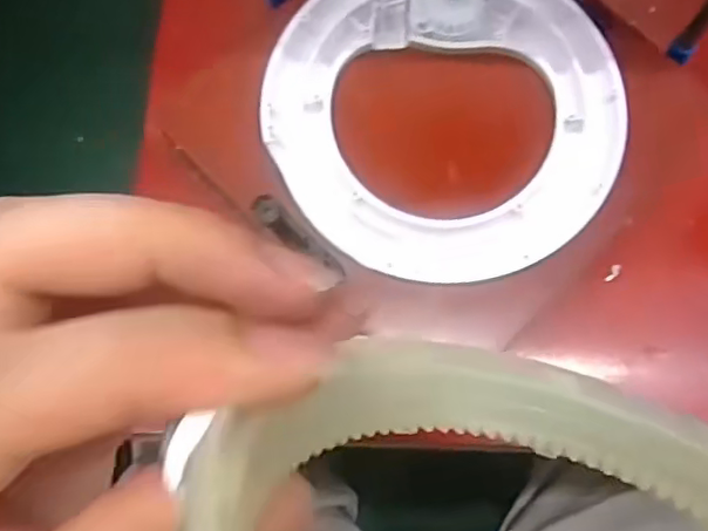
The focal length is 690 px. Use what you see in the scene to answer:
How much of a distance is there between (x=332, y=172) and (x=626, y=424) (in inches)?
5.59

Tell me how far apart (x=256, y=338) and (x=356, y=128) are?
0.538ft

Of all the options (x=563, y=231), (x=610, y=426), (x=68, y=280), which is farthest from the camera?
(x=563, y=231)

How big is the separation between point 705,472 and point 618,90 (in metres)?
0.158

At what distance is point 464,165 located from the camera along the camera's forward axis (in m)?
0.256

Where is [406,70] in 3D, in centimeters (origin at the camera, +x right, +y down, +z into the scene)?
(2.1, -7.6, 26.5)

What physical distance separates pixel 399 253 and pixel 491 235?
0.034 m

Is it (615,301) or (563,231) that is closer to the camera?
(563,231)

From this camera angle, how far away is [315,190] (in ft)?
0.841

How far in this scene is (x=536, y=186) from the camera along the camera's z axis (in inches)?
9.75

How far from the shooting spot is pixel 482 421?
15.6cm

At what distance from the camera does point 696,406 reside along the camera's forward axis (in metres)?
0.259

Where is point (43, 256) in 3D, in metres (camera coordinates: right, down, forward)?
(-0.053, -0.002, 0.123)

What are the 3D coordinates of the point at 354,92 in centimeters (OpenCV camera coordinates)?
(0.1, -6.7, 26.2)

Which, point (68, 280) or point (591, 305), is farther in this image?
point (591, 305)

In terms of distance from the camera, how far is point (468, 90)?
0.861 ft

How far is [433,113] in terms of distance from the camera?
0.261 meters

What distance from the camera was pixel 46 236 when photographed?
12.3 cm

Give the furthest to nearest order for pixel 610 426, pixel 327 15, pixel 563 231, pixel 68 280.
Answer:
pixel 327 15 > pixel 563 231 > pixel 610 426 > pixel 68 280

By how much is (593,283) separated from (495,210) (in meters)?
0.059

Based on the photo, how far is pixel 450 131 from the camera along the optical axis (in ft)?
0.850

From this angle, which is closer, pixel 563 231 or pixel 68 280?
pixel 68 280

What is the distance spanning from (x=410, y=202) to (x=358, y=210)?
0.77 inches
